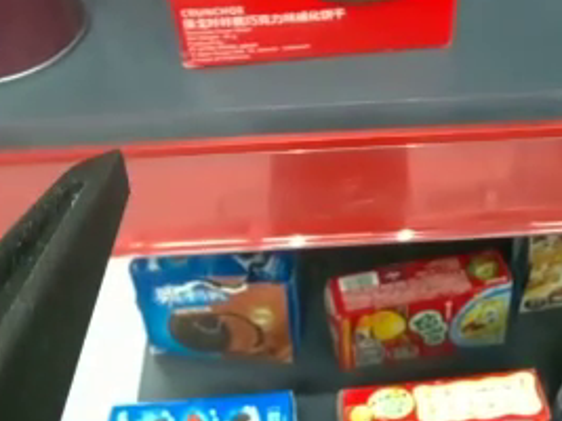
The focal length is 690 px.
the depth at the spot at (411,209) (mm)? The spot at (411,209) sits about 234 mm away.
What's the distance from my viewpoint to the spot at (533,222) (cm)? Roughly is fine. I'd say 23 cm.
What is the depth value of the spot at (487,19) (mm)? 254 mm, roughly.
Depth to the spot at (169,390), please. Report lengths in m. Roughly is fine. It's about 0.61 m away.
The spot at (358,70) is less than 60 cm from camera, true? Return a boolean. True
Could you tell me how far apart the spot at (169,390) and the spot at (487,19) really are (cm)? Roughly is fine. Around 45 cm, point to point.
